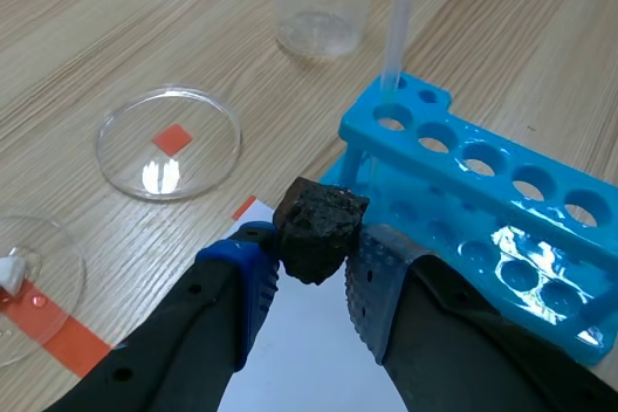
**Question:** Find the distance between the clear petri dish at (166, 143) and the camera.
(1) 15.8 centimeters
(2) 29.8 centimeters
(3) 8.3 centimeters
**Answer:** (2)

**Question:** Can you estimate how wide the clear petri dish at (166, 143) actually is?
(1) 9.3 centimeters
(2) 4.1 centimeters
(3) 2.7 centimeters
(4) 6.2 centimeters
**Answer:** (1)

